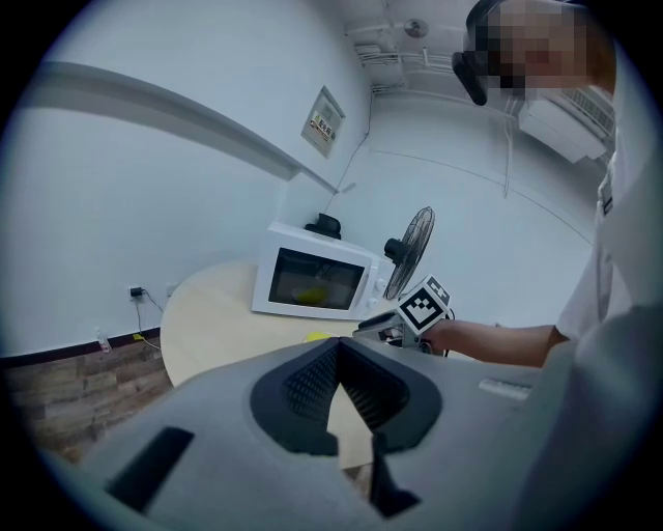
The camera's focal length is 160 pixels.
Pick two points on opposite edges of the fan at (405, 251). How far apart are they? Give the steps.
True size ≈ 30.4 cm
Edges: (386, 242), (420, 259)
Size in the image = √((420 − 386)² + (259 − 242)²) = 38 px
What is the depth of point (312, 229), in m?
1.58
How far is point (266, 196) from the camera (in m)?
1.19
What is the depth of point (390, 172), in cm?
160.3
